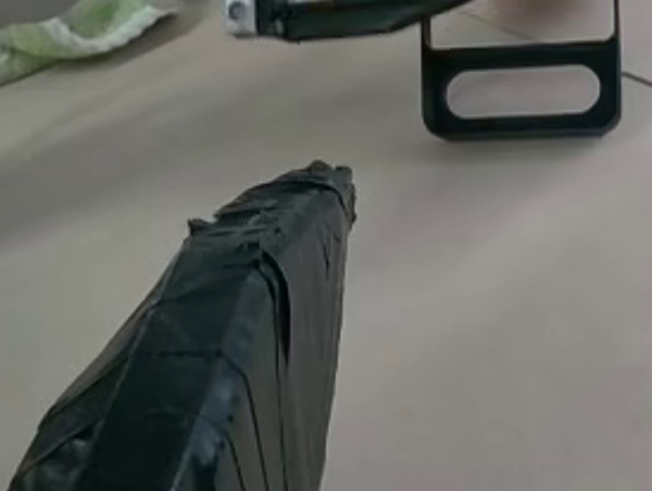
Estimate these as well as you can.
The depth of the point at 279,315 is 7.4 centimeters.
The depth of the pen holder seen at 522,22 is 42.0 centimeters.
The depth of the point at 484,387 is 27.2 centimeters.
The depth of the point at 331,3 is 31.8 centimeters.
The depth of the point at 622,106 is 36.0 centimeters.
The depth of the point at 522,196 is 33.3 centimeters.
